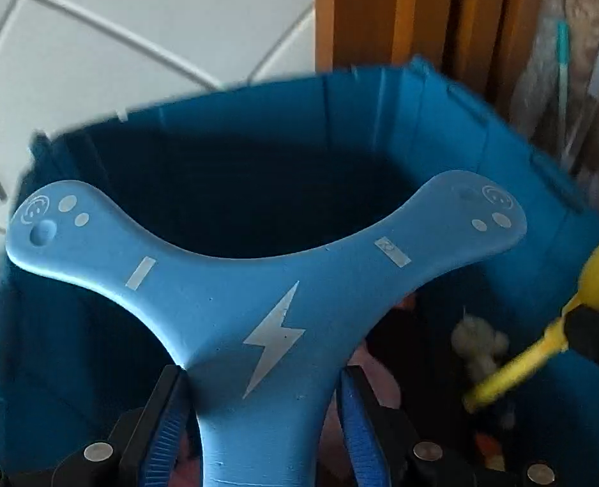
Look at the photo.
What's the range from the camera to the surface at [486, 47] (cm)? ~62.9 centimetres
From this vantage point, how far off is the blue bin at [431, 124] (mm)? ~382 millimetres
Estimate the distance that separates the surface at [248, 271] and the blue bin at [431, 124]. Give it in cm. ~32.7 centimetres
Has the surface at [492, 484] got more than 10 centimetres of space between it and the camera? no
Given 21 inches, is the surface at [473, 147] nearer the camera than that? yes
